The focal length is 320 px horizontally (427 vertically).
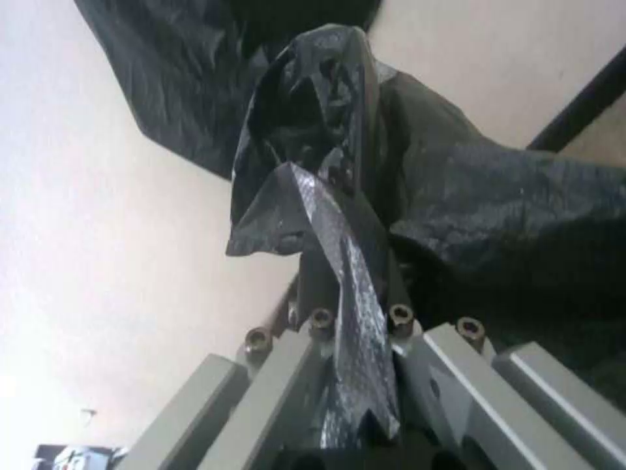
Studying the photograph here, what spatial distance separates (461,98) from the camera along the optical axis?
1.641ft

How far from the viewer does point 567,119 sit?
1.731 ft

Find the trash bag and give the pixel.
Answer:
(345, 262)
